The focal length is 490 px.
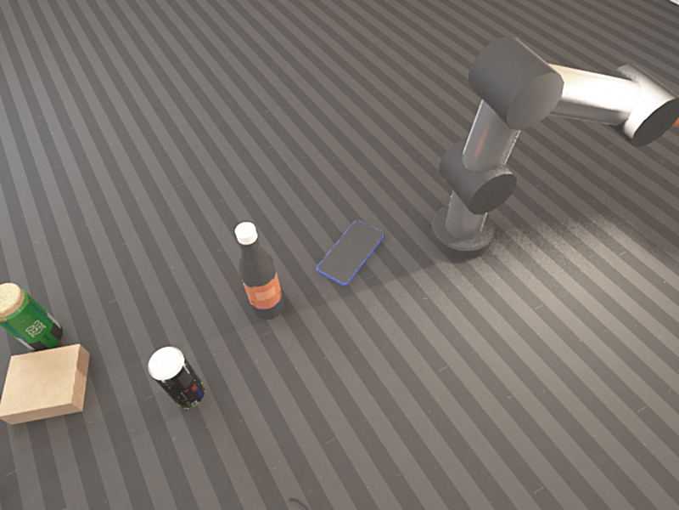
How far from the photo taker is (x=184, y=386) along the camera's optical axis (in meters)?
0.760

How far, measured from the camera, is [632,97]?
780mm

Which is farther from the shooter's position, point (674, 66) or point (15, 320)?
point (674, 66)

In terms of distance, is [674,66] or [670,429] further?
[674,66]

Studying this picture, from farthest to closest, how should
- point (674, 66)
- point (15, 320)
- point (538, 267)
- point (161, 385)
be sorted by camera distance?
point (674, 66) → point (538, 267) → point (15, 320) → point (161, 385)

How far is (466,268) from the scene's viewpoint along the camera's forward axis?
3.188 feet

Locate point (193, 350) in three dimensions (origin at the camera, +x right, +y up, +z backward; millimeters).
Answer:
(-265, -174, -887)

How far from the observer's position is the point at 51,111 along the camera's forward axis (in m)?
1.320

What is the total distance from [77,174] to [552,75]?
105.0 centimetres

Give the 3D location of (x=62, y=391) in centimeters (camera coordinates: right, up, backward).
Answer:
(-45.9, -22.6, -80.8)

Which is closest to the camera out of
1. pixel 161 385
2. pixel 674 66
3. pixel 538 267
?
pixel 161 385

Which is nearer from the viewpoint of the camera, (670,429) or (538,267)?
(670,429)

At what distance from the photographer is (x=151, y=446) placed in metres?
0.790

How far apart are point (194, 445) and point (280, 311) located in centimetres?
27.1

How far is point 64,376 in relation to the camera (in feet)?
2.703

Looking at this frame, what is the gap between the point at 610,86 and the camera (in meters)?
0.763

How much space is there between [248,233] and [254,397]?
28.9 centimetres

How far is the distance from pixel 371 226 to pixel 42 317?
2.088ft

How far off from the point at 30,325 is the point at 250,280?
15.27 inches

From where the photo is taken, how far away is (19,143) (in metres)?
1.248

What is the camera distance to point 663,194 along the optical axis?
1067mm

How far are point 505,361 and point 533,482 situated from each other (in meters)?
0.195

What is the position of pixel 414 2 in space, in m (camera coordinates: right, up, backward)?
(0.245, 0.820, -1.590)
